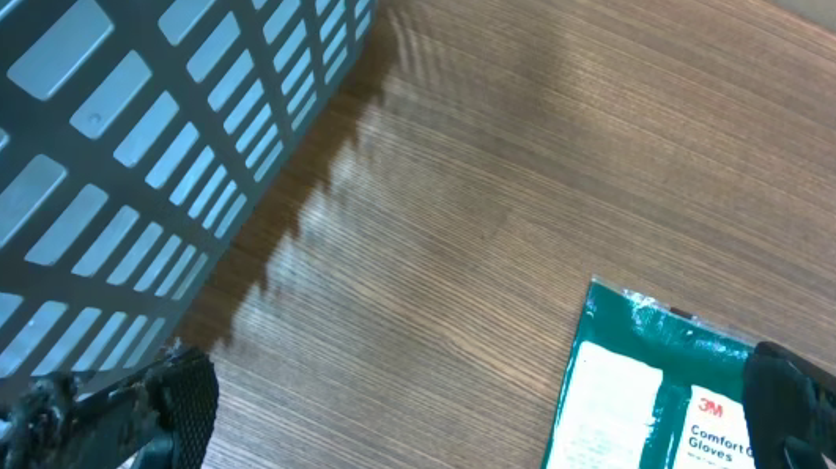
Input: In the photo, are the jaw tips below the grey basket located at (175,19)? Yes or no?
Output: yes
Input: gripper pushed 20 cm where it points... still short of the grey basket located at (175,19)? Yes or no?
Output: no
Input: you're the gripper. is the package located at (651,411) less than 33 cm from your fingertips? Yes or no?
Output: yes
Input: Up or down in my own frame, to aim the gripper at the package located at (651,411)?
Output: down
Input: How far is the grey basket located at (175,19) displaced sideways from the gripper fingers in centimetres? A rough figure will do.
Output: left 9 cm
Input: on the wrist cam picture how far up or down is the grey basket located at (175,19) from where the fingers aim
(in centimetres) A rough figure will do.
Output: up 5 cm
